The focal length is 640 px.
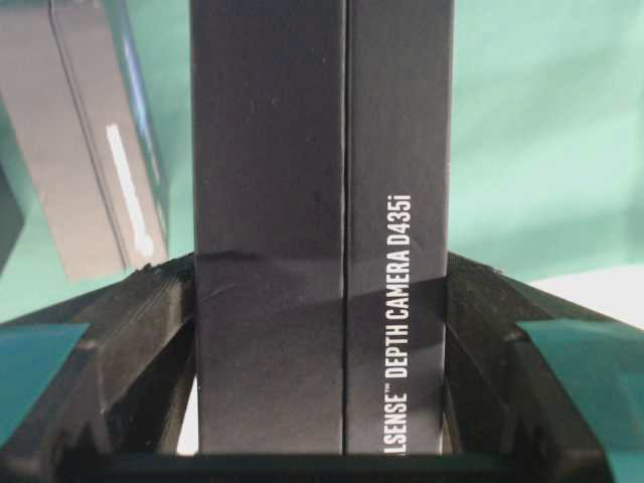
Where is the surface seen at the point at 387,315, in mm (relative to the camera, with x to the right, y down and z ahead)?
(16, 17, 136)

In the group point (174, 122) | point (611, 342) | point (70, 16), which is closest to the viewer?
point (611, 342)

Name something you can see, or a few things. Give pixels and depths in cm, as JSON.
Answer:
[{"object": "box", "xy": [322, 201], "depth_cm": 13.1}]

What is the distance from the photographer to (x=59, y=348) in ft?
0.333

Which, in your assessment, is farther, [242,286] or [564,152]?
[564,152]

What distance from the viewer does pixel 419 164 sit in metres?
0.130

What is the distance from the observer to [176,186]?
1.395 feet

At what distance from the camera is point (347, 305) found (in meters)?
0.135

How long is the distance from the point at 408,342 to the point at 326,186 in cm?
3.8

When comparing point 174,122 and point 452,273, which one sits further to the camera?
point 174,122

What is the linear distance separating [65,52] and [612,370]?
10.64 inches

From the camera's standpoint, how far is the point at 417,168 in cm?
13.0

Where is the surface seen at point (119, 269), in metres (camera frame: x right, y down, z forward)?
(-0.104, 0.017, 0.347)

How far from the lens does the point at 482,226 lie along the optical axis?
0.489 metres

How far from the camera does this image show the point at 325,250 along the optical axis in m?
0.132

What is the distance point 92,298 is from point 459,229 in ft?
1.292

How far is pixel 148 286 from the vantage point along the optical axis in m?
0.132
